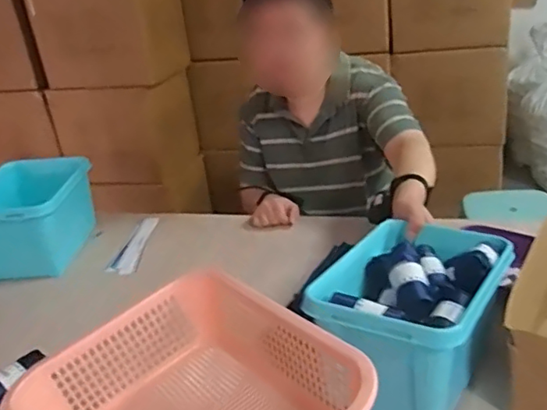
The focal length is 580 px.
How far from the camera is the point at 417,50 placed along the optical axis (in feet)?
8.260

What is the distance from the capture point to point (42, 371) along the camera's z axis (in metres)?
0.717

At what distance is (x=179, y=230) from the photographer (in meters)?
1.295

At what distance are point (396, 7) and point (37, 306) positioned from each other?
1.996 metres

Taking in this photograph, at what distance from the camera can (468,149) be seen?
8.689 ft

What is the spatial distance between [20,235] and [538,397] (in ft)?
3.145

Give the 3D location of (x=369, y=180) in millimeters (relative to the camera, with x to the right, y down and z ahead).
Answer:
(233, -59, 1391)

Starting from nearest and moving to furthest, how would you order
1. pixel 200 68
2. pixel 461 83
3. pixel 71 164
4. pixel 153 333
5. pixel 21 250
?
pixel 153 333 → pixel 21 250 → pixel 71 164 → pixel 461 83 → pixel 200 68

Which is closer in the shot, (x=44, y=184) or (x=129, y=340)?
(x=129, y=340)

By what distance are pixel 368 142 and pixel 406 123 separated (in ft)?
0.518

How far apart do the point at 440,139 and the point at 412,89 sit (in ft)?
0.856

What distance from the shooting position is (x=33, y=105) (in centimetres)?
268.6

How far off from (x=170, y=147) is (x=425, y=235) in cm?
199.8

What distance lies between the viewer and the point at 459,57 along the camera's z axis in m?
2.495

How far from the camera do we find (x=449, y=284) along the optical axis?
734 millimetres

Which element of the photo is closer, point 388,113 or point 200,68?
point 388,113

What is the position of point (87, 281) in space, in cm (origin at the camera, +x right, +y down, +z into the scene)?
(-35.7, 14.9, 113.5)

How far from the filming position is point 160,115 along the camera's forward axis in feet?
8.133

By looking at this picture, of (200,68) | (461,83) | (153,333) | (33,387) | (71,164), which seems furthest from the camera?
(200,68)

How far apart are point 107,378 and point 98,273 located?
17.37 inches

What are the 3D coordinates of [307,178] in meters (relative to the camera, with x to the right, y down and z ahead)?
(0.087, -0.066, 1.444)

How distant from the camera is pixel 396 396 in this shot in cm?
66.0

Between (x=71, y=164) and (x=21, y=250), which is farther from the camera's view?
(x=71, y=164)
